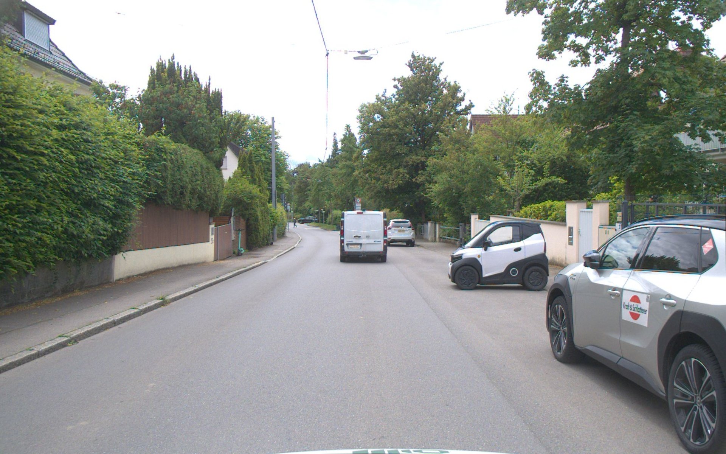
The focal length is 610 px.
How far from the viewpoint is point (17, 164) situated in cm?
868

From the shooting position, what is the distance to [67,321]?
9393 mm

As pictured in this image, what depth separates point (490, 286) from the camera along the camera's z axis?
14.9 metres

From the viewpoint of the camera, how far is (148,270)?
16.4 m

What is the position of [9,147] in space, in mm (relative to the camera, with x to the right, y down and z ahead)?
(-4966, -992, 8436)

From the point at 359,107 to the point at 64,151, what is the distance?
45.5m

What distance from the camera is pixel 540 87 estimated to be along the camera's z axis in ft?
62.4

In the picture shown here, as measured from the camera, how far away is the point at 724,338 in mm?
3871

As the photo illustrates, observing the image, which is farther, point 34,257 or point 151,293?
point 151,293

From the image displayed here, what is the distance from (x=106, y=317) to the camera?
9807 mm

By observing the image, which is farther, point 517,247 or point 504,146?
point 504,146

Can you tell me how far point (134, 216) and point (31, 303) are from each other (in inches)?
144

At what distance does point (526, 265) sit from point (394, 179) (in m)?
34.7

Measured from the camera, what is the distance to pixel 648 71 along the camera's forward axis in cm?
1675

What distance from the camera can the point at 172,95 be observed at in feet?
66.3

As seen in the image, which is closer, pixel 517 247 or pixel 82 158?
pixel 82 158

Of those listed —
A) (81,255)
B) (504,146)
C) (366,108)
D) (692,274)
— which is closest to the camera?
(692,274)

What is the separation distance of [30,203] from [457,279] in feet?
29.7

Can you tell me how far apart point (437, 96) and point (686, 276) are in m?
48.0

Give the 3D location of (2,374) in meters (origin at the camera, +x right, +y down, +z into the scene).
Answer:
(-3.83, 1.51, 6.38)

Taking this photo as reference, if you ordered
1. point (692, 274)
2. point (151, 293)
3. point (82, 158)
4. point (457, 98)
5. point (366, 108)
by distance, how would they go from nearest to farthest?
1. point (692, 274)
2. point (82, 158)
3. point (151, 293)
4. point (457, 98)
5. point (366, 108)

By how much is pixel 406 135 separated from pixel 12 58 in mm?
42487

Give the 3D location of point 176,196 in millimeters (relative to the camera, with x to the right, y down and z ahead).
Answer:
(-5254, -696, 16696)
